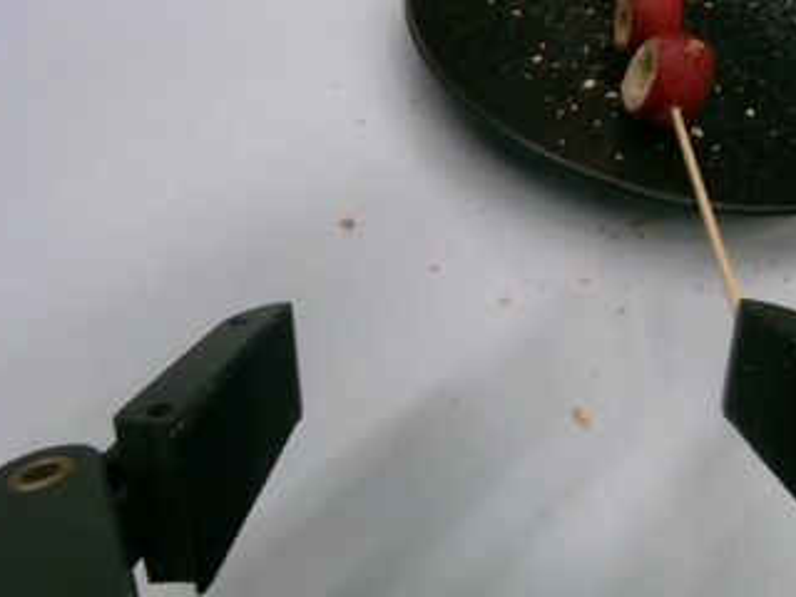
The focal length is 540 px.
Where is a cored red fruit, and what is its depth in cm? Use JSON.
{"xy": [670, 73], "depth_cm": 17.6}
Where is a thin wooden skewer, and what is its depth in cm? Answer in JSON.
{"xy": [677, 113], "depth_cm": 17.9}
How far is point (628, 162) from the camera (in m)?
0.17
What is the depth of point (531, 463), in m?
0.14
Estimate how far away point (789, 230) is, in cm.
18.6
